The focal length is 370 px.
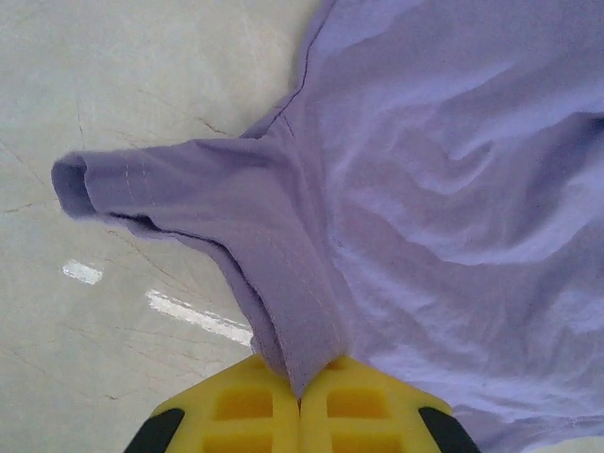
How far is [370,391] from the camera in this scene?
2.74 inches

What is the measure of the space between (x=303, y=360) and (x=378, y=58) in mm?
155

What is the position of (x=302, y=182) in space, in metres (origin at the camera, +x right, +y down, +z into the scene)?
(0.003, -0.022, 0.182)

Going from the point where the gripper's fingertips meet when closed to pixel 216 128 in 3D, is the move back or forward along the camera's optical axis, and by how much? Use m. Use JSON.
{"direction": "forward", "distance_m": 0.085}

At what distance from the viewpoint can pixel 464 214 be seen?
208 mm

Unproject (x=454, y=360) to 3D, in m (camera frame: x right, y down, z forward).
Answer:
(0.098, 0.082, 0.228)

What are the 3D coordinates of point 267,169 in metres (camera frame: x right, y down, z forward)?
(-0.014, -0.028, 0.175)

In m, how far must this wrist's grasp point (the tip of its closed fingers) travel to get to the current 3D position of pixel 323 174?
0.115

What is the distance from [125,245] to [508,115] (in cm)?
21.0

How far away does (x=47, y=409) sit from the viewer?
19.7 centimetres

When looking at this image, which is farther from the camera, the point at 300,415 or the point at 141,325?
the point at 141,325

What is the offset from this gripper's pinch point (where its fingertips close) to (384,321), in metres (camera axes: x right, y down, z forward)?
(0.050, 0.019, 0.123)

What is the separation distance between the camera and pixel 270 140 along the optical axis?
172mm

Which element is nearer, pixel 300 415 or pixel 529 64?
pixel 300 415

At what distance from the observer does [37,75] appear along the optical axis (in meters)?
0.158

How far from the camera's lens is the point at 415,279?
0.212 metres

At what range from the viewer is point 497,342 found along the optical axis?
23.2 cm

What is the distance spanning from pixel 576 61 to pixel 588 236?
0.350 ft

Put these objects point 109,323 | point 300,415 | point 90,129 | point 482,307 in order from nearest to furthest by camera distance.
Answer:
point 300,415, point 90,129, point 109,323, point 482,307

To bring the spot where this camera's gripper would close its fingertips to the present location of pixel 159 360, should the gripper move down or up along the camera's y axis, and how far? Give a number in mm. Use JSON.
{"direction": "down", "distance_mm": 37}

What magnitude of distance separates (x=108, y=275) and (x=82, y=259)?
0.046 feet

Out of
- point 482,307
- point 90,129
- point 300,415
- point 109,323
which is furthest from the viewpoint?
point 482,307

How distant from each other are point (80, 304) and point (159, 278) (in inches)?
1.60

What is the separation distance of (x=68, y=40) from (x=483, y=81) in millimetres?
199

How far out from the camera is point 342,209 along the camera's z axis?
195 mm

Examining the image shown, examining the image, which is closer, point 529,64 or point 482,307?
point 529,64

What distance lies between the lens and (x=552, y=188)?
20.9cm
